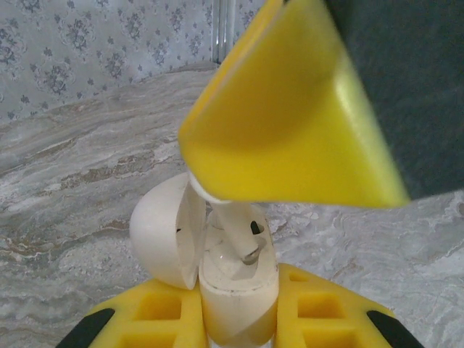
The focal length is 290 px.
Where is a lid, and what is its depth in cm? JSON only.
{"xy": [167, 228], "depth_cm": 6.4}
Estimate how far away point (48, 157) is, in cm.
37.5
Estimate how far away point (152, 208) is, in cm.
6.9
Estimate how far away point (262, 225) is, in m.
0.084
